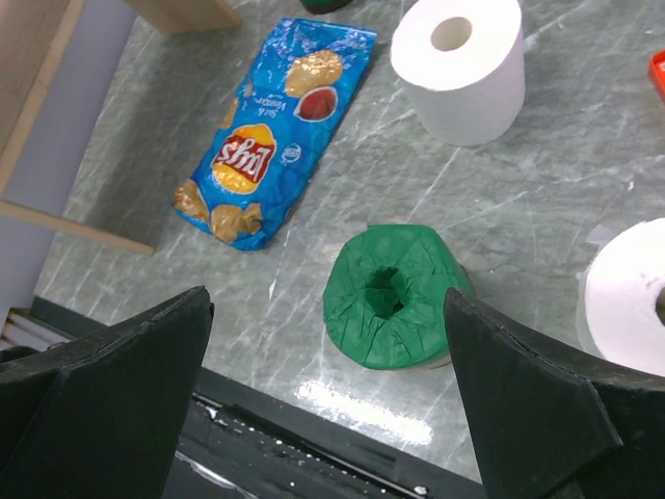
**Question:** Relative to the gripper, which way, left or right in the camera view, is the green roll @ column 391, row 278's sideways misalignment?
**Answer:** Right

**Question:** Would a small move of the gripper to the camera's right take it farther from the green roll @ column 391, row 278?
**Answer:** No

